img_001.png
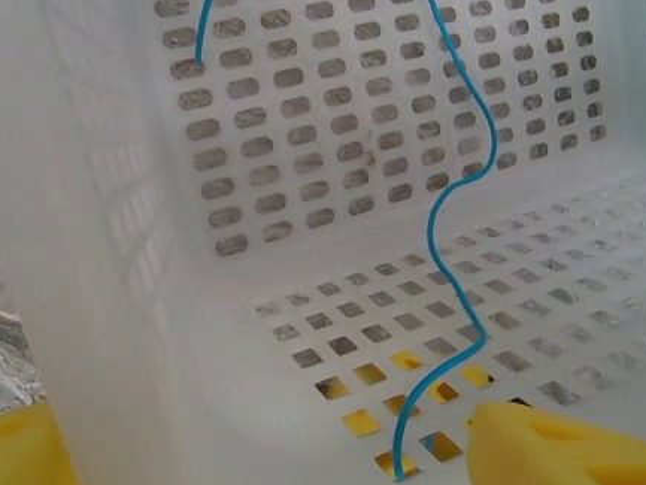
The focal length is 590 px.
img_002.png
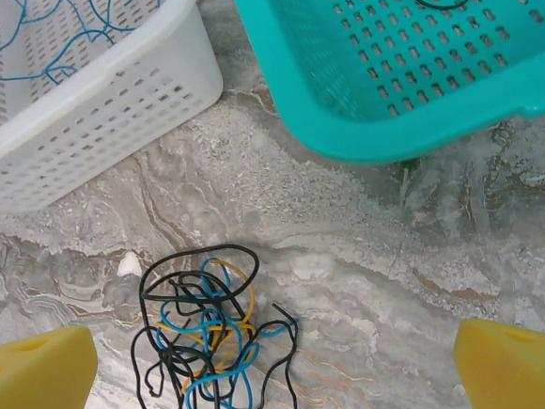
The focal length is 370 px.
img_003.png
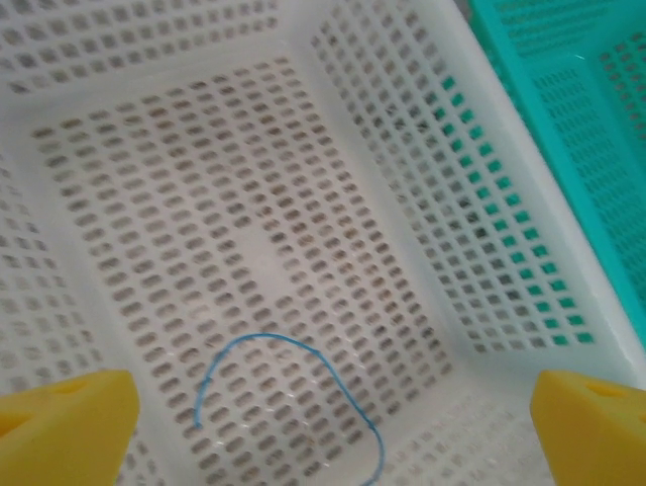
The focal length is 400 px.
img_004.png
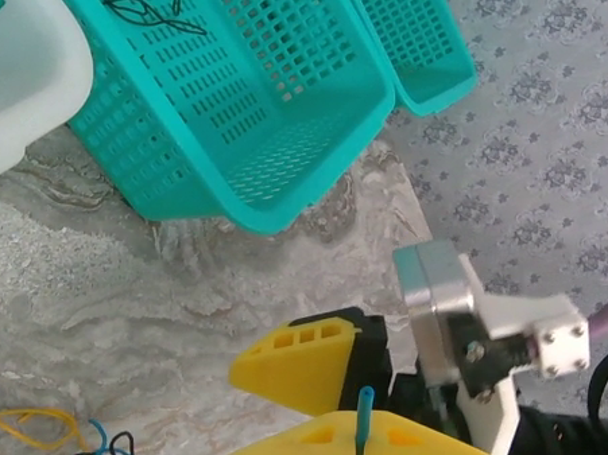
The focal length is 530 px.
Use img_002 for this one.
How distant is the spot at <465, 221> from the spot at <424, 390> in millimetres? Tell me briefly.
Around 87 millimetres.
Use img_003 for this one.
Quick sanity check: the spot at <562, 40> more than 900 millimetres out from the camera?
no
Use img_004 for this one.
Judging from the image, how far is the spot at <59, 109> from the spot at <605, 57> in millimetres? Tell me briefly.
594 millimetres or so.
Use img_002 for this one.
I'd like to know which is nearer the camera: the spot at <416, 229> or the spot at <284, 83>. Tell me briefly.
The nearer one is the spot at <284, 83>.
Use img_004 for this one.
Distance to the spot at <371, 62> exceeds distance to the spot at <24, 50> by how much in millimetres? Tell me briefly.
Roughly 220 millimetres farther from the camera.
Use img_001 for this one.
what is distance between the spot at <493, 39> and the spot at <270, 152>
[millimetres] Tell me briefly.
Just about 96 millimetres.
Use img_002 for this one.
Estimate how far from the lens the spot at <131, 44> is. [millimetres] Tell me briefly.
About 161 millimetres.
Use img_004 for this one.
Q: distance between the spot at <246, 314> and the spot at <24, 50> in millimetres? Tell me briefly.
approx 226 millimetres
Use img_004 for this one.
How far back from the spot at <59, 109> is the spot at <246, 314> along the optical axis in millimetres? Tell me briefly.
Around 178 millimetres deeper.
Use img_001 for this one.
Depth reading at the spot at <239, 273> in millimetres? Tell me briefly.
About 188 millimetres from the camera.
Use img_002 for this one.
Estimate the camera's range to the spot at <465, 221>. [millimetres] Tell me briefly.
About 190 millimetres.
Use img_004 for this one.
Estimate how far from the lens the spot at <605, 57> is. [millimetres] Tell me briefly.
It's roughly 583 millimetres from the lens.
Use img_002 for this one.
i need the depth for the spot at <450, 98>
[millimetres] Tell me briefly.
That's 104 millimetres.
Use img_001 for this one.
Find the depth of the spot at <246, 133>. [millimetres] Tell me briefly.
The camera is 184 millimetres from the spot at <246, 133>.
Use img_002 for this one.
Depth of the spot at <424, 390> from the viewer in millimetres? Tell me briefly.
177 millimetres from the camera.
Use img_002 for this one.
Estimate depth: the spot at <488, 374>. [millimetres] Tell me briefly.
Somewhere near 82 millimetres.
